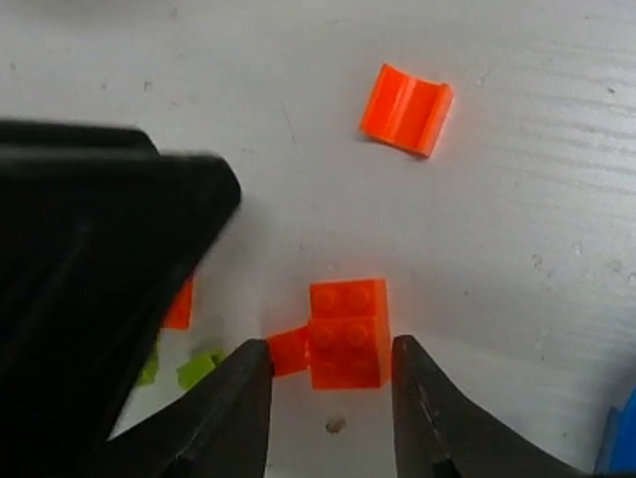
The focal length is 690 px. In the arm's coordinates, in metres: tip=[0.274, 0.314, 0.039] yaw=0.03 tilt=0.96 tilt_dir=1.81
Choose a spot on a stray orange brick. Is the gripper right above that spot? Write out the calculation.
Stray orange brick: pixel (405, 117)
Going straight down, the gripper lands at: (334, 351)
Gap right in the picture ≈ 0.016 m
Gap up in the picture ≈ 0.053 m
Picture right, in the arm's axes = (cos(yaw), sin(yaw)) = (cos(0.03), sin(0.03)) = (1.000, 0.030)
Picture up, in the arm's axes = (-sin(yaw), cos(yaw)) = (-0.030, 1.000)
Move = gap right × picture right + gap up × picture up = 0.016 × (1.000, 0.030) + 0.053 × (-0.030, 1.000) = (0.014, 0.053) m
New position = tip + move = (0.274, 0.314) + (0.014, 0.053) = (0.288, 0.367) m
Length of the move = √(0.014² + 0.053²) = 0.055 m
Lined up (within 0.02 m)? 0.055 ≥ 0.02, so no
